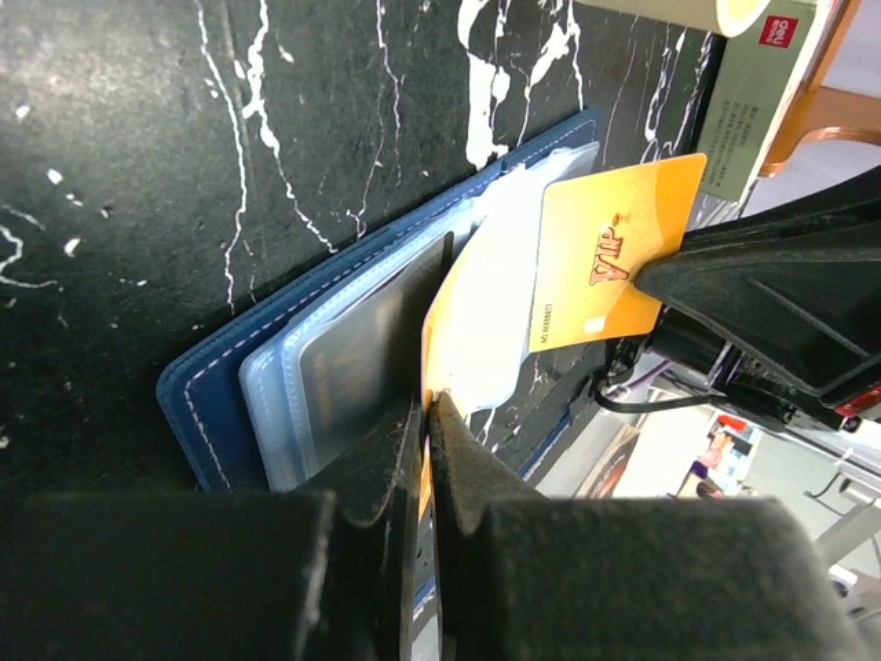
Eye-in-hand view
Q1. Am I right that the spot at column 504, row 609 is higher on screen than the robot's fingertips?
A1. Nope.

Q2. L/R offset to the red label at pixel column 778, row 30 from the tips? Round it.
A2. Right by 0.16m.

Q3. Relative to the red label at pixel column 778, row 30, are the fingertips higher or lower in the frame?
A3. Lower.

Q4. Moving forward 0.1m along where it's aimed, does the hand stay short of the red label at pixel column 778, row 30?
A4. Yep.

